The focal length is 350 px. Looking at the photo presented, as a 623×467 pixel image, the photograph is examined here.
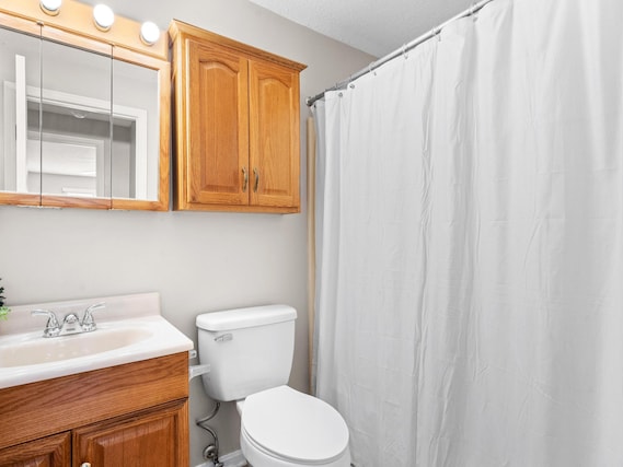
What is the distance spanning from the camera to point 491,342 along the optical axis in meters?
1.21

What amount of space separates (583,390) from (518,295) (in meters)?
0.30

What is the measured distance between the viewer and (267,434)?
1294mm

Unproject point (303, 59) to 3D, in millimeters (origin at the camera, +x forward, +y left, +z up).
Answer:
(2070, 46, 1032)

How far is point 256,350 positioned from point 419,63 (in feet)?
4.77

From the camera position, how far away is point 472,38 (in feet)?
4.13

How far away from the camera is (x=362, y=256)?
172 centimetres

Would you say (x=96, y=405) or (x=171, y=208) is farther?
(x=171, y=208)

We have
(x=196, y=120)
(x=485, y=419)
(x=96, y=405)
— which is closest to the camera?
(x=96, y=405)

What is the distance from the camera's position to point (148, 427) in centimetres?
113

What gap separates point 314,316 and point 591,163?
1500mm

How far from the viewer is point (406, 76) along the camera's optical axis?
1502 millimetres

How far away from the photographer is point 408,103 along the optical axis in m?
1.49

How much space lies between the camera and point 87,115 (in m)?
1.39

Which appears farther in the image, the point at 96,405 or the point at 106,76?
the point at 106,76

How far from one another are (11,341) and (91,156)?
728 mm

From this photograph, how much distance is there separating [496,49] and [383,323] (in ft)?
3.78

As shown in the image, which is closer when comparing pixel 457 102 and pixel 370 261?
pixel 457 102

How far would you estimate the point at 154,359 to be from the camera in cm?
112

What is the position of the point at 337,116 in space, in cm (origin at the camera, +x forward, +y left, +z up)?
(188, -14, 63)

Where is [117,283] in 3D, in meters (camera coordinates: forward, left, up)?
(1.50, 0.84, -0.22)

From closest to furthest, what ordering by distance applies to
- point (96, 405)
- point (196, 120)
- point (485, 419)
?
point (96, 405) → point (485, 419) → point (196, 120)

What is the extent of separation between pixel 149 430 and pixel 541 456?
48.3 inches
